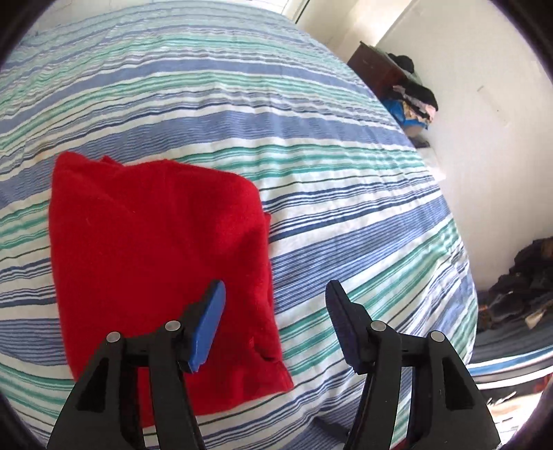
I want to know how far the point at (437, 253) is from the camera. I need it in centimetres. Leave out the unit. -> 33.4
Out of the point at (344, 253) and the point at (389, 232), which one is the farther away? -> point at (389, 232)
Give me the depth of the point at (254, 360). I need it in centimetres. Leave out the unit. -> 15.4
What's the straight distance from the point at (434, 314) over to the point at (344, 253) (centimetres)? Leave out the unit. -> 22.5
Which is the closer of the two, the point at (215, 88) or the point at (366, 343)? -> point at (366, 343)
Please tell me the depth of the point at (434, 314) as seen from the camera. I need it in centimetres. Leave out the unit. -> 26.8
